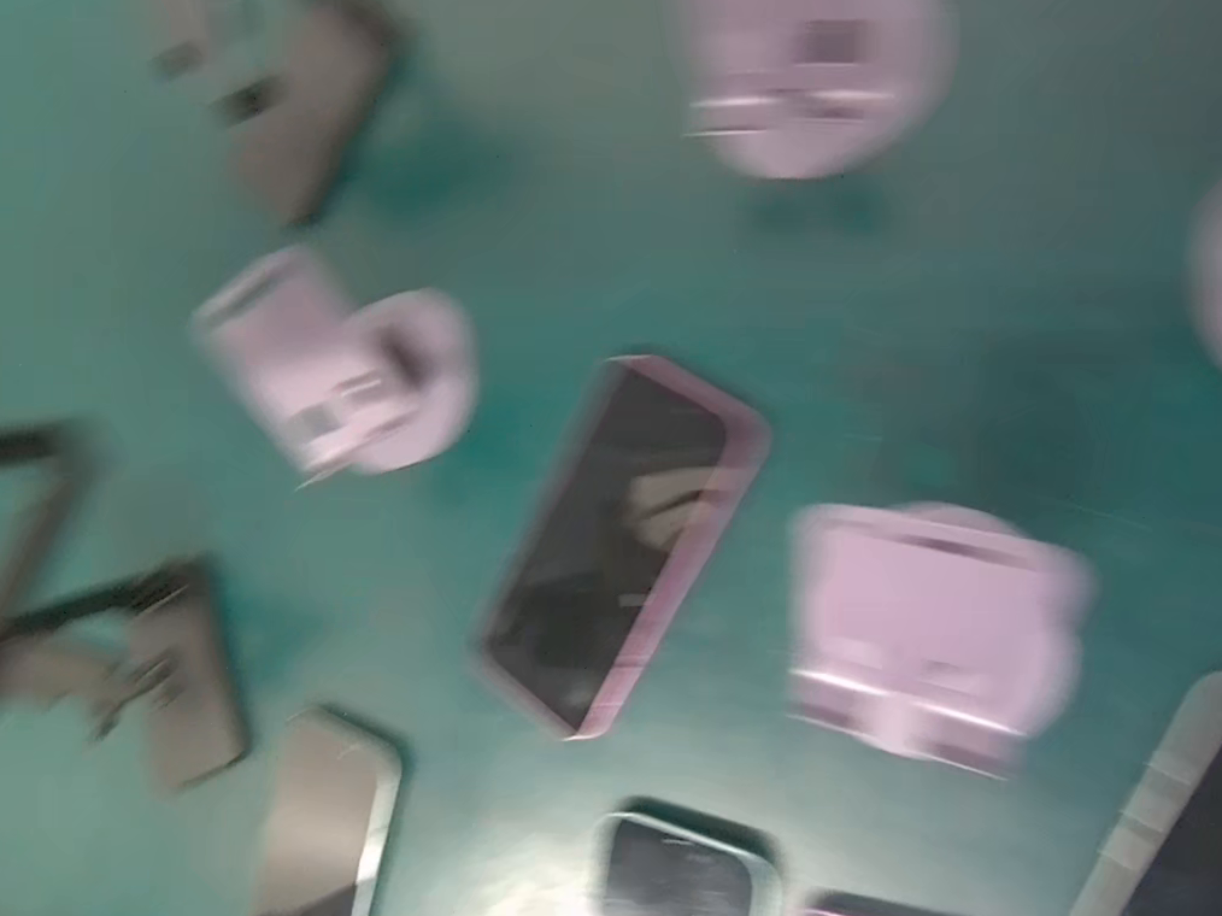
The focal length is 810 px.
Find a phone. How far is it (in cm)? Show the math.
Location: (645, 493)
Opposite edges: (524, 705), (701, 381)
Size in the image = √((701 - 524)² + (705 - 381)²) = 369 px
True size ≈ 15.1 cm
Distance from the camera = focal length × true size / size in the image = 810 × 15.1 / 369 = 33.1 cm
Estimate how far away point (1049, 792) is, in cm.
27.6
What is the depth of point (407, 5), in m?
0.426
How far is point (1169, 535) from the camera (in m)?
0.265
